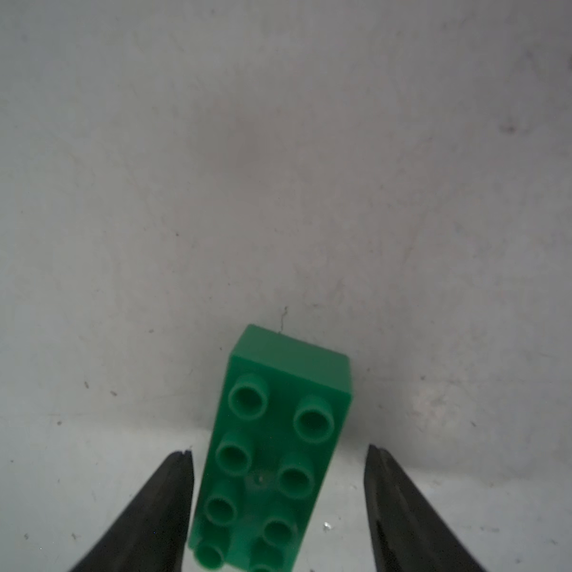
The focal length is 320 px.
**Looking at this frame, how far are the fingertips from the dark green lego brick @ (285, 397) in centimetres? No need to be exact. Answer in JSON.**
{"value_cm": 3}

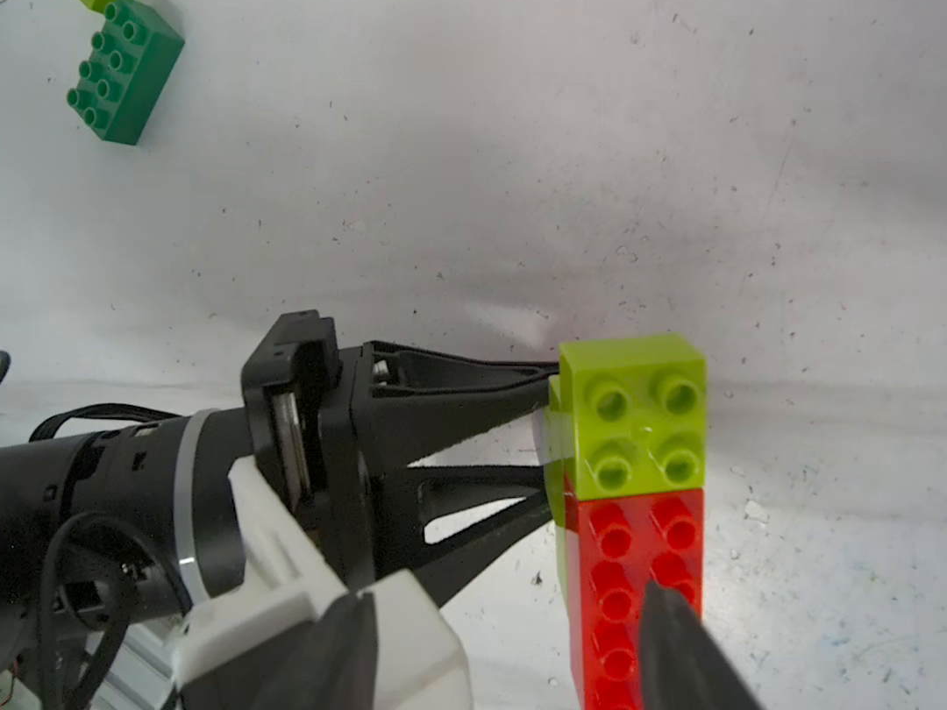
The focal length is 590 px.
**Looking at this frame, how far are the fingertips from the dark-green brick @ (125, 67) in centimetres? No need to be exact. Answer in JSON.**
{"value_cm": 32}

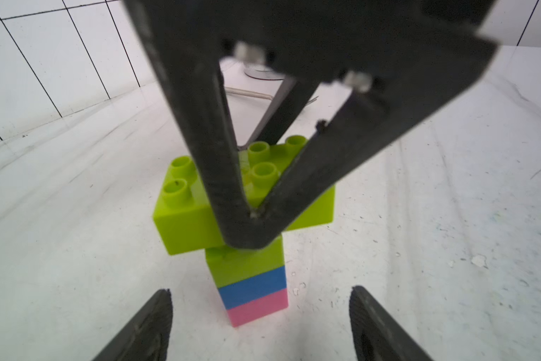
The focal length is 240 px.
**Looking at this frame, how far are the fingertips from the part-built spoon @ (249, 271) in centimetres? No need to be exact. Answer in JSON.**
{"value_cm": 1}

